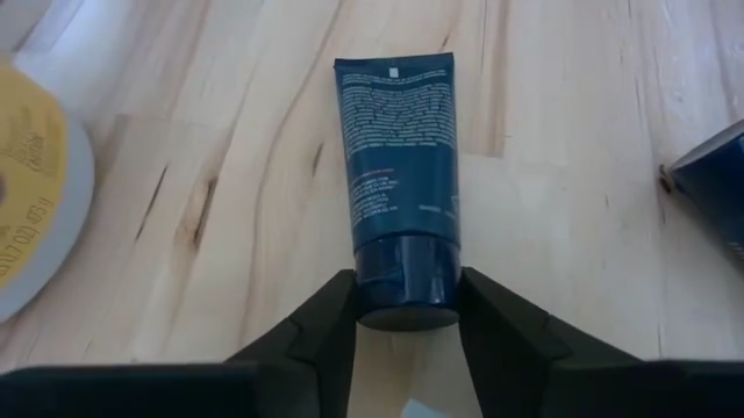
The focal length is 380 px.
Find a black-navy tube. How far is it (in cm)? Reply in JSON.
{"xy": [396, 91], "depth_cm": 12.4}
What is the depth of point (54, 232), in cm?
12.1
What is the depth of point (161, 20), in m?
0.18
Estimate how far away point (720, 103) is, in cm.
13.6
